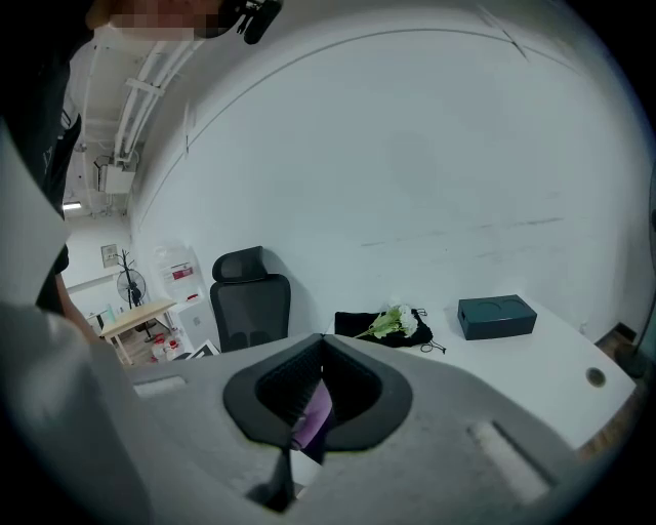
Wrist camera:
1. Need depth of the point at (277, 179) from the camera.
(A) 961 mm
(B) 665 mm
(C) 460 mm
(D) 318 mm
(B) 665 mm
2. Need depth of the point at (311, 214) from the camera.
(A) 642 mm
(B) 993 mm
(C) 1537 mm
(A) 642 mm
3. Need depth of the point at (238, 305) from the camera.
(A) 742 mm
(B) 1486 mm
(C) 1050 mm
(A) 742 mm
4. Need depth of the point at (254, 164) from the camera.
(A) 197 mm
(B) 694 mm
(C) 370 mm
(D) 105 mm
(B) 694 mm
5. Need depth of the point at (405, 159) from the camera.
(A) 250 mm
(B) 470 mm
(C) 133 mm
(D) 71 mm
(B) 470 mm
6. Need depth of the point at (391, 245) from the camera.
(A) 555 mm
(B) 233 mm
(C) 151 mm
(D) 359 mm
(A) 555 mm
